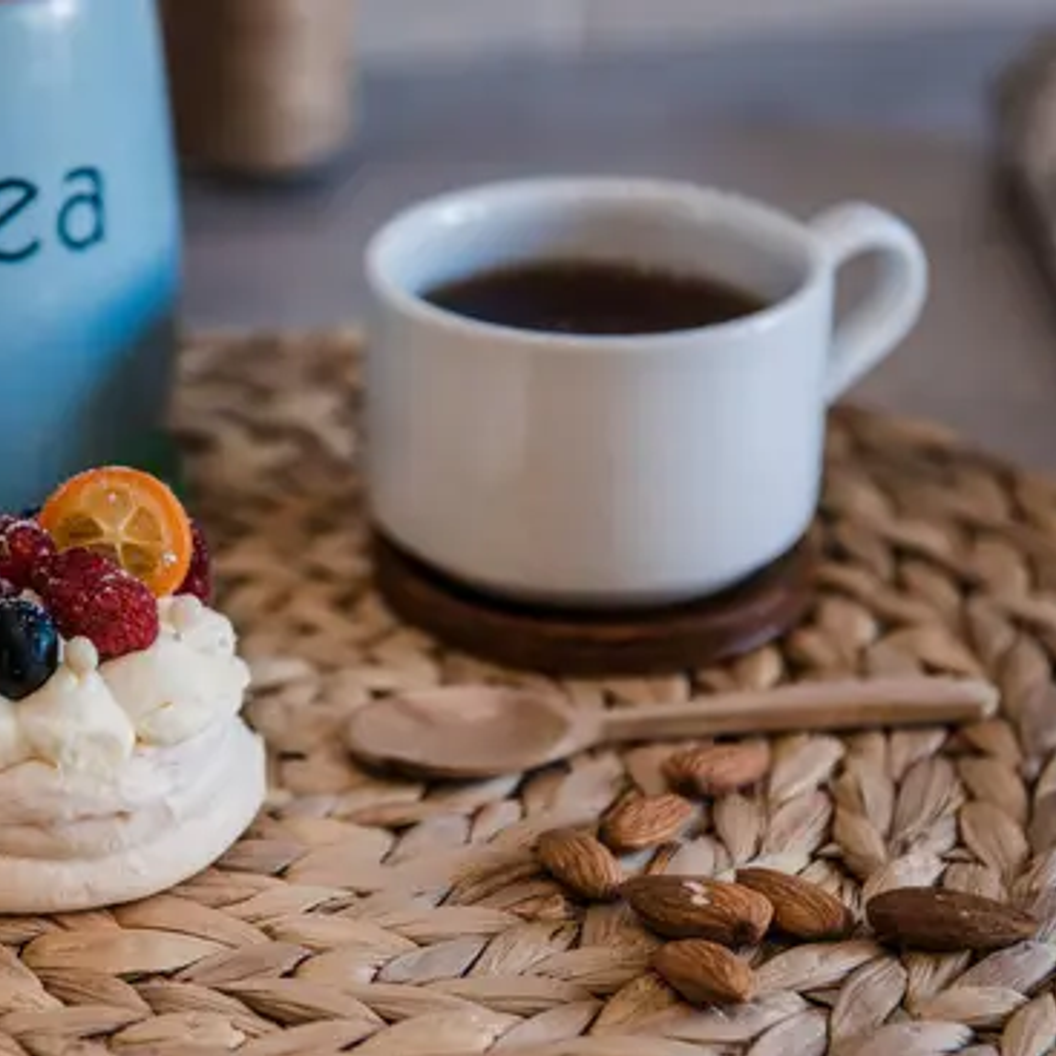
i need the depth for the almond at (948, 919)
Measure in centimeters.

62.7 cm

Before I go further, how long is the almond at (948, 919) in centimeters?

2.8 cm

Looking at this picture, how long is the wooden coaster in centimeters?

8.1 cm

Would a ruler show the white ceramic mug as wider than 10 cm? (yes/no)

No

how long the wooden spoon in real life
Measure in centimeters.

12.2 cm

